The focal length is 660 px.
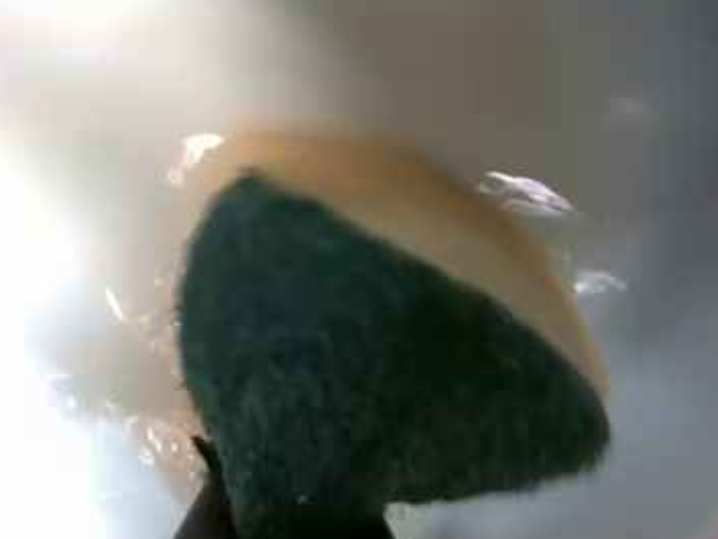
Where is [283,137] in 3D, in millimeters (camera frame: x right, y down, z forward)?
(-8, -14, 70)

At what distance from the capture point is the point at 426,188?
3.01 inches

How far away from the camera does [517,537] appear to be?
0.359 ft

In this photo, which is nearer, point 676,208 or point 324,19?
point 324,19

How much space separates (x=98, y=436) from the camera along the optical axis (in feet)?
0.262

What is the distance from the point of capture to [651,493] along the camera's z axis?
0.110 metres

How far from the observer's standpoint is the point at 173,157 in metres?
0.067

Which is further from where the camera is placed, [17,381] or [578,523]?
[578,523]

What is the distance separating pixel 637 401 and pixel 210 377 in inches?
2.53

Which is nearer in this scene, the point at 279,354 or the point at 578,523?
the point at 279,354

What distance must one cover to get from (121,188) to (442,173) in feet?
0.119

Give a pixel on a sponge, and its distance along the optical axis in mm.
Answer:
(369, 375), 70 mm

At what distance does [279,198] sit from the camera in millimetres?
71

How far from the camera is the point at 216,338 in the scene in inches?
2.76

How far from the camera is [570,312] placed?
9.0 cm

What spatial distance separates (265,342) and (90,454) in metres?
0.031

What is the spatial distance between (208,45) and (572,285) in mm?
55

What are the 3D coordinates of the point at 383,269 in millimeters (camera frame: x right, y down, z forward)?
(2, 0, 72)
